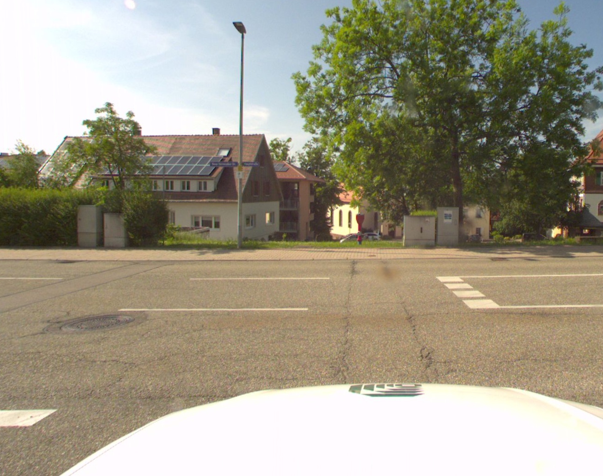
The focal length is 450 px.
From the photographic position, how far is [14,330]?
6.61m

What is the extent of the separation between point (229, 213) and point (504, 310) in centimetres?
3563

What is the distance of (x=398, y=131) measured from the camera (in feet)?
51.2

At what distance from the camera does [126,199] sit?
17636mm

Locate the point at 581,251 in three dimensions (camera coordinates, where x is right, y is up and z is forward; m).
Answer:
(9.21, -0.46, 13.37)

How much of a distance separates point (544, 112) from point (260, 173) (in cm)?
3324

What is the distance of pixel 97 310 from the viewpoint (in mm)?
7659

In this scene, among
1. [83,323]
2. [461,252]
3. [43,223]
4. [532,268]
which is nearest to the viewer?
[83,323]

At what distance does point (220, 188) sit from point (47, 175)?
13.6 m

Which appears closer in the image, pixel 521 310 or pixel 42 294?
pixel 521 310

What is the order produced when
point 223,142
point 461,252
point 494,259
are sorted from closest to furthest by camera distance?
1. point 494,259
2. point 461,252
3. point 223,142

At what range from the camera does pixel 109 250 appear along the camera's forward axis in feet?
55.6

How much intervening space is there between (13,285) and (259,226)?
34488 mm

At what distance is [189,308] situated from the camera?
24.6ft

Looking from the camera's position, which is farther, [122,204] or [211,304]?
[122,204]

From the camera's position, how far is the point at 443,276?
31.7 ft

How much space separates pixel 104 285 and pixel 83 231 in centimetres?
849

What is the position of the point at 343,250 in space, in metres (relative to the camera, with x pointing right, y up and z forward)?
(1.52, -0.40, 15.19)

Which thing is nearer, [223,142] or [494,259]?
[494,259]

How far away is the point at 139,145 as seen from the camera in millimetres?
19280

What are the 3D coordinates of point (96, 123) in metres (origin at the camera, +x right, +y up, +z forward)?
(-7.45, 4.30, 18.18)

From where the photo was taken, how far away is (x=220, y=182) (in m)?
41.7

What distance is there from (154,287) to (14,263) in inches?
303
